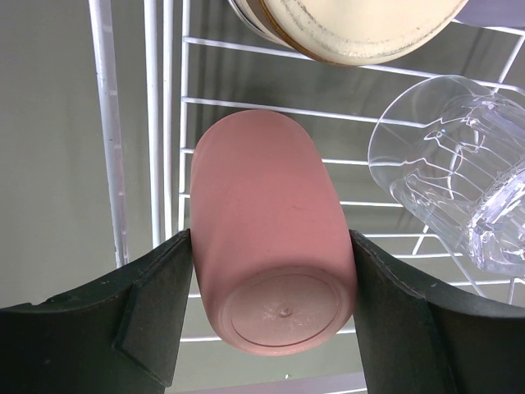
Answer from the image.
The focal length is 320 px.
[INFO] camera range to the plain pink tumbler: 4 inches
